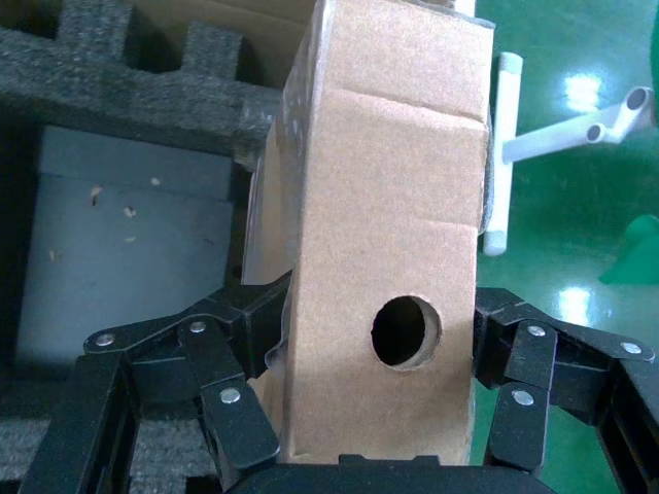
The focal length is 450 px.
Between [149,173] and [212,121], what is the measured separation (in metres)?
0.097

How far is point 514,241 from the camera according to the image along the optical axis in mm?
1273

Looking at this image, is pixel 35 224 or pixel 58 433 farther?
pixel 35 224

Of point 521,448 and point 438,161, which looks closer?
point 521,448

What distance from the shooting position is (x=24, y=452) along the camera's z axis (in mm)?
306

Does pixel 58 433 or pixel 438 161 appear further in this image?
pixel 438 161

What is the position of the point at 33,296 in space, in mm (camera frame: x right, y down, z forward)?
(-262, 44, 401)

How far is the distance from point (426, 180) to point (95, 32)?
12.54 inches

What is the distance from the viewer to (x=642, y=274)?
0.705 m

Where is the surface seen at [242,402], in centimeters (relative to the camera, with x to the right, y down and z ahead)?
(-1.6, 2.9, 8.5)

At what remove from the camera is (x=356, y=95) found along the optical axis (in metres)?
0.116

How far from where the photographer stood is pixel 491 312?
12.1cm

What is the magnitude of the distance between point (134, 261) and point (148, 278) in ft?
0.065

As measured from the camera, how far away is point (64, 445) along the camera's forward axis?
7.6 cm

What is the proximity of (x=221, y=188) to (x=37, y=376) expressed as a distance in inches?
9.24

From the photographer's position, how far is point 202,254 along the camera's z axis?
436 mm

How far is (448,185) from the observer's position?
121mm

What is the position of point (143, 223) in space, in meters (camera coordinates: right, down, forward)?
(-0.172, -0.021, 0.420)

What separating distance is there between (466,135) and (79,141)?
0.371 meters

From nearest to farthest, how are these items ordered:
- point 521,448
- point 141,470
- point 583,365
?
point 521,448 → point 583,365 → point 141,470

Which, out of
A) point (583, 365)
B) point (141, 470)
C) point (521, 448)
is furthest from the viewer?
point (141, 470)

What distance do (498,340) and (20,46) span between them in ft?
1.169

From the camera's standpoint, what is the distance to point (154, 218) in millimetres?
422
